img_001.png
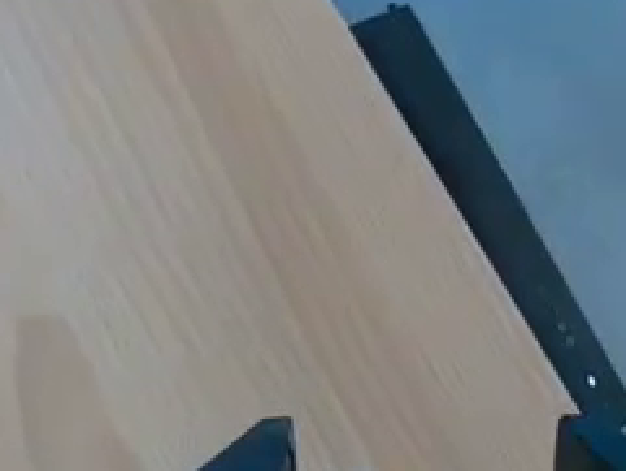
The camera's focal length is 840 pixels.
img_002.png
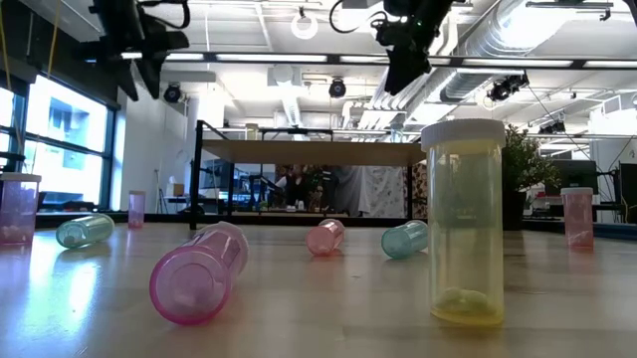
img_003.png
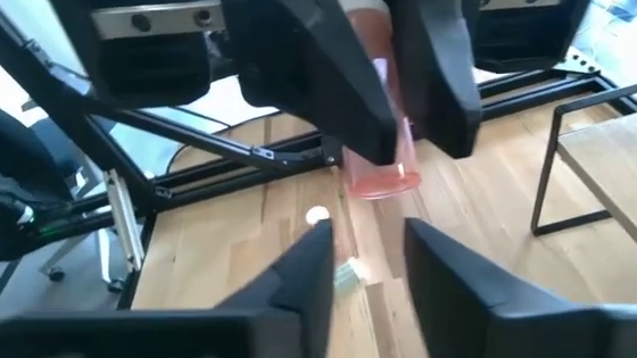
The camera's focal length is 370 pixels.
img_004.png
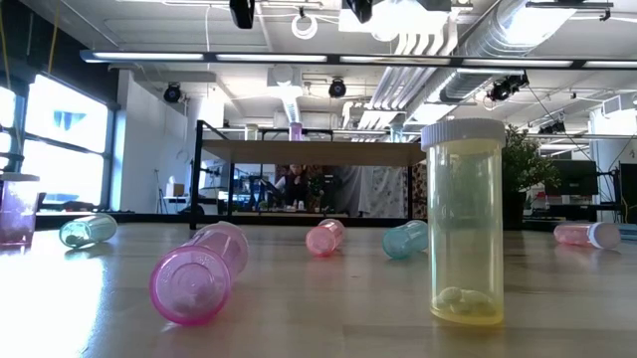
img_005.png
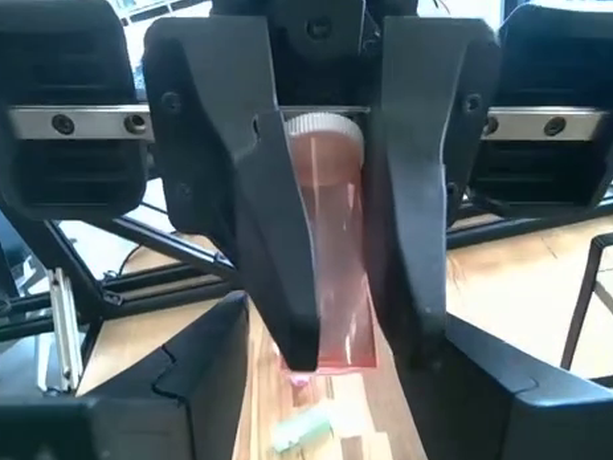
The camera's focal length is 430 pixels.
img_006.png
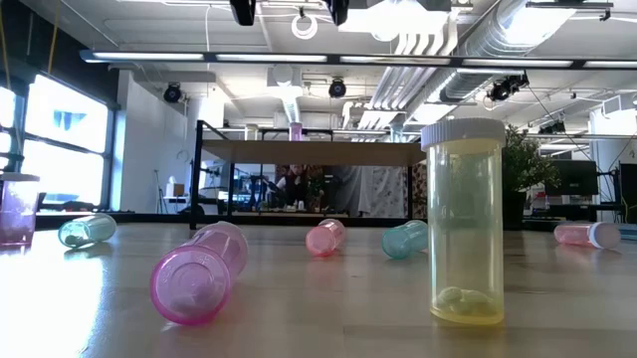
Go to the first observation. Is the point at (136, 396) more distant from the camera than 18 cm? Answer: yes
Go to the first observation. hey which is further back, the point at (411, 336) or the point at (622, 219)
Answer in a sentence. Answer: The more distant is the point at (622, 219).
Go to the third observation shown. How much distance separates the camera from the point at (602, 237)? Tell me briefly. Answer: Roughly 38.6 cm from the viewpoint.
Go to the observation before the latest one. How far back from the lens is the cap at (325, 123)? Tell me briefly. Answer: Roughly 11.0 cm.
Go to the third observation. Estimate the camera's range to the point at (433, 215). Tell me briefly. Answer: Close to 47.1 cm.
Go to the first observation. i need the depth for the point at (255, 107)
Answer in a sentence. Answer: It's roughly 25.9 cm from the lens.
